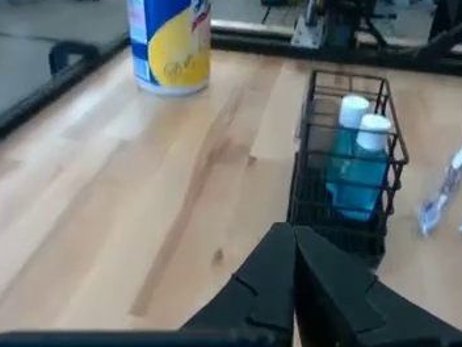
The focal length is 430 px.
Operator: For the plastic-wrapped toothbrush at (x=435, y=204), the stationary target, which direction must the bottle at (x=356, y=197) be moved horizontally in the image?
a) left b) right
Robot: b
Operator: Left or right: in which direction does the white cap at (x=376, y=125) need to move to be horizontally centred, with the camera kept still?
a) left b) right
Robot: a
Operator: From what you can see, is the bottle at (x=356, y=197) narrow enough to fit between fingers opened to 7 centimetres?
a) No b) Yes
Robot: b
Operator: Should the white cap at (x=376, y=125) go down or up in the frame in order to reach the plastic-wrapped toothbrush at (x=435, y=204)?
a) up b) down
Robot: b
